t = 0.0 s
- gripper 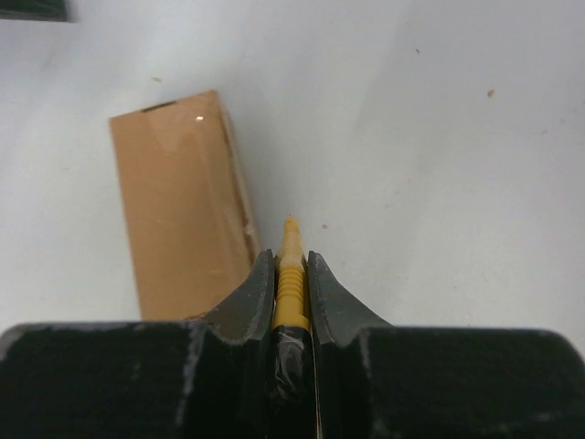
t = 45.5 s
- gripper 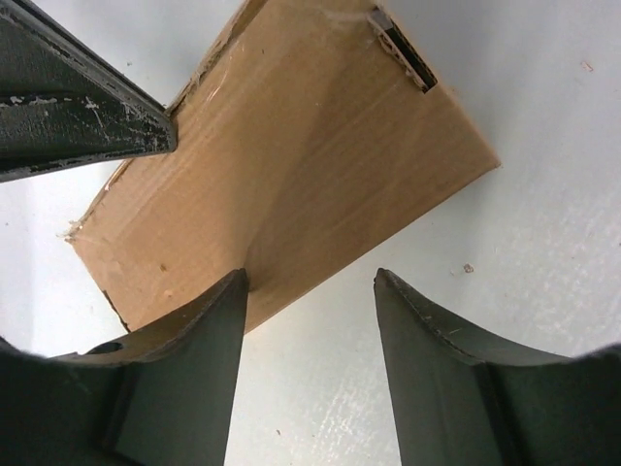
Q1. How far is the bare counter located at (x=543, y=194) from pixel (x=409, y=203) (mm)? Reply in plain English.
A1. The distance is about 65 mm.

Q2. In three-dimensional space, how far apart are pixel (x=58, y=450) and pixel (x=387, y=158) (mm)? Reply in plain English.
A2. It comes to 111 mm.

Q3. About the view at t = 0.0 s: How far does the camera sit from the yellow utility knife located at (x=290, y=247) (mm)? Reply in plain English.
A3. Estimated at 144 mm.

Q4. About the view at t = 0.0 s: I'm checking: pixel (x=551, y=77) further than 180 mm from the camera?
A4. yes

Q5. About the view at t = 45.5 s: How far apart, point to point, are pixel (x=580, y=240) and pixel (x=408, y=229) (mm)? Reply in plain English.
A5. About 67 mm, straight-line.

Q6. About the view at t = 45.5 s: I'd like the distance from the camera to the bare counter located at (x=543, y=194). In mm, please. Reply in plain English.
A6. Roughly 154 mm.

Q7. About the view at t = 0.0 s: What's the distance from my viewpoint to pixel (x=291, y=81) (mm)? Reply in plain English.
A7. Close to 349 mm.

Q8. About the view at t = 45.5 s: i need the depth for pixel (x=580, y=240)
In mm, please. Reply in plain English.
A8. About 151 mm.

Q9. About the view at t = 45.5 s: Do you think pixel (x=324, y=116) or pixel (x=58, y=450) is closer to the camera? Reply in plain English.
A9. Pixel (x=58, y=450) is closer.

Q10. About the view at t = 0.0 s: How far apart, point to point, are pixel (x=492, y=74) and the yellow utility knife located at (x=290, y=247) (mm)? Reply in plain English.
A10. Roughly 303 mm.

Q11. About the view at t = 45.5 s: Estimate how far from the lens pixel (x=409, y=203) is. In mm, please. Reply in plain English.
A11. Approximately 129 mm.

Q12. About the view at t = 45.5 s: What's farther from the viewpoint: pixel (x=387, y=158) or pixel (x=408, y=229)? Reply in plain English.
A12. It would be pixel (x=408, y=229).

